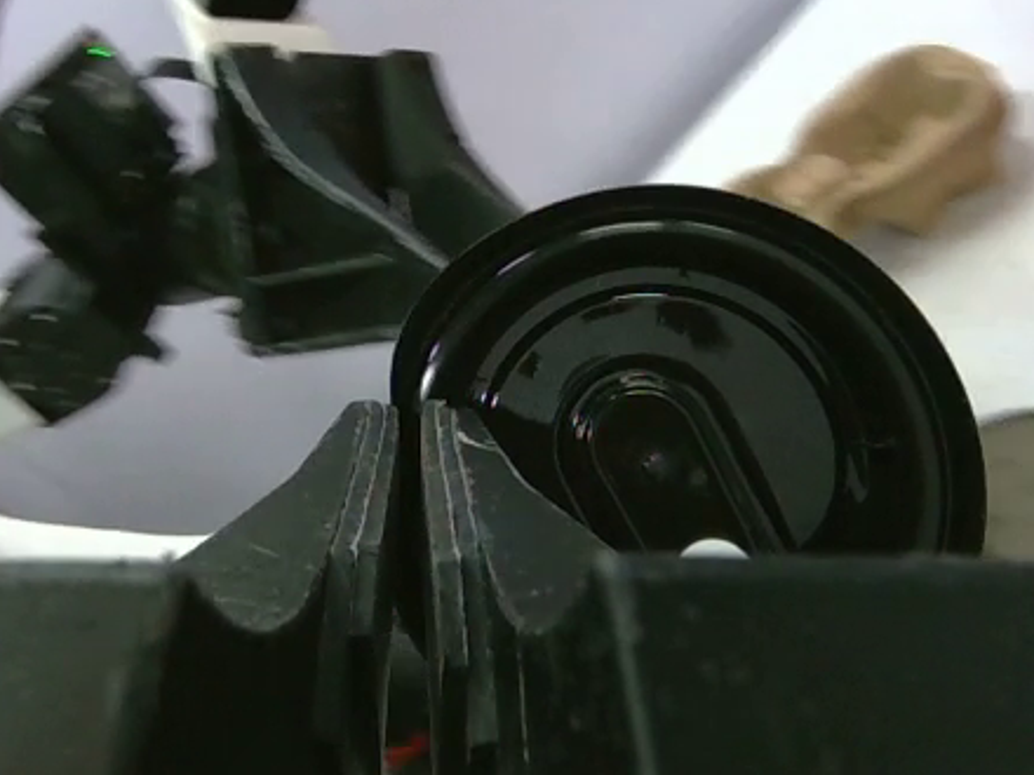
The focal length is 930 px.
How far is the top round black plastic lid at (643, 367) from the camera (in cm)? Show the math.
Actual size: about 8.3 cm
Endpoints: (393, 366), (955, 370)
Size in pixels = sqrt((955 - 393)^2 + (370 - 366)^2) = 562 px
Depth = focal length * actual size / size in pixels = 930 * 8.3 / 562 = 13.7 cm
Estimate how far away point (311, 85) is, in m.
0.321
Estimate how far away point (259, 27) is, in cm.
32.9
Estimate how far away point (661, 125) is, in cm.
85.2
